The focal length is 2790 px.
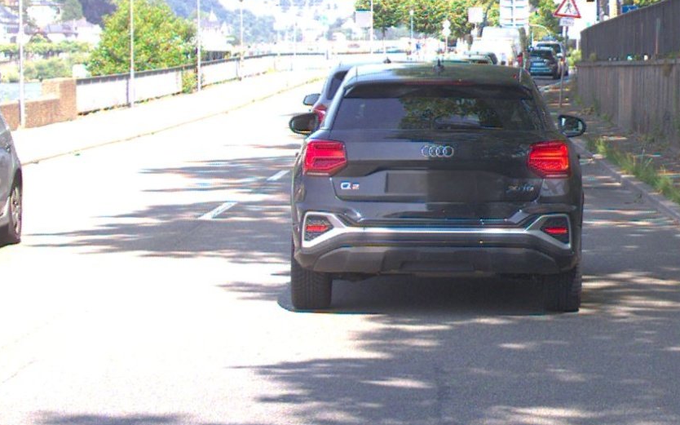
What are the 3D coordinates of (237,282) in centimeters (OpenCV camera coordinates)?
(-70, 48, 1934)

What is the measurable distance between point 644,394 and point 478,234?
306 centimetres

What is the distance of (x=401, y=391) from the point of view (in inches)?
522

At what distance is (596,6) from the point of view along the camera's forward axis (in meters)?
77.4

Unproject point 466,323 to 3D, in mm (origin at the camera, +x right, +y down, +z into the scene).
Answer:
(748, 654, 16536)

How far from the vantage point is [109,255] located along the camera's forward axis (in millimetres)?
22076

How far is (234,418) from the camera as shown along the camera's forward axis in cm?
1209

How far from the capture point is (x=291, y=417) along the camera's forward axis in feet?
39.9

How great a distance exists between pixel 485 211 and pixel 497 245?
206 millimetres

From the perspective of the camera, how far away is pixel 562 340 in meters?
15.6

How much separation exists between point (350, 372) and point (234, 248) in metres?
9.08

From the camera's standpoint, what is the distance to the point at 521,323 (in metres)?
16.6

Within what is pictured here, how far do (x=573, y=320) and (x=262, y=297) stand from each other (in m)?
2.43

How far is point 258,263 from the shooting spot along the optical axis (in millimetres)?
21275

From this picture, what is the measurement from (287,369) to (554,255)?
267 centimetres

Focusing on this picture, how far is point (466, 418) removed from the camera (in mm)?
12222

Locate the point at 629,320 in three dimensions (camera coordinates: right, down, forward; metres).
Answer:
(1.73, 0.64, 16.69)
